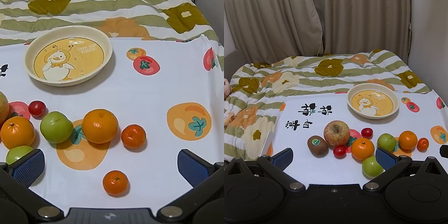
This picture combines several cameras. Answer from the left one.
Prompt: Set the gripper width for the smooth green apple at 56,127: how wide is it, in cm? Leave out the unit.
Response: 5.3

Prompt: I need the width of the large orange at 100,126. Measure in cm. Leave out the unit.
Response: 5.9

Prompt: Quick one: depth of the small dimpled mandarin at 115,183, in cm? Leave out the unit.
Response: 27.8

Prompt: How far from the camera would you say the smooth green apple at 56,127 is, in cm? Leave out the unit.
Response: 31.7

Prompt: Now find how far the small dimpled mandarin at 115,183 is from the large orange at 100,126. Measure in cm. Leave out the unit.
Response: 9.0

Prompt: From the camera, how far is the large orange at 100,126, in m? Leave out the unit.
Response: 0.320

